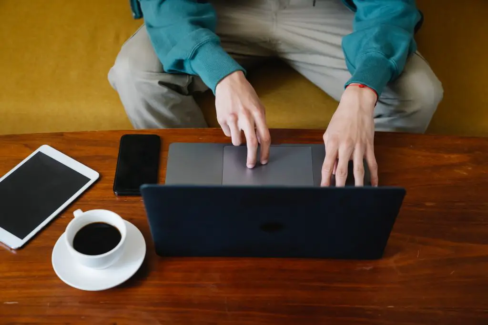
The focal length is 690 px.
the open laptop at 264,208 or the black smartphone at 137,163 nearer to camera I'd say the open laptop.
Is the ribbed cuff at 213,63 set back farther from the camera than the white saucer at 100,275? Yep
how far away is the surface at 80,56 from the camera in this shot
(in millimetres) About 1526 mm from the camera.
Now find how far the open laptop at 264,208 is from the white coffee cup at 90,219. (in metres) Roughly 0.247 m.
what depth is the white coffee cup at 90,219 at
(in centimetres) I'd say 97.1 cm.
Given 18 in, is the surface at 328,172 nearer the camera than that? Nope
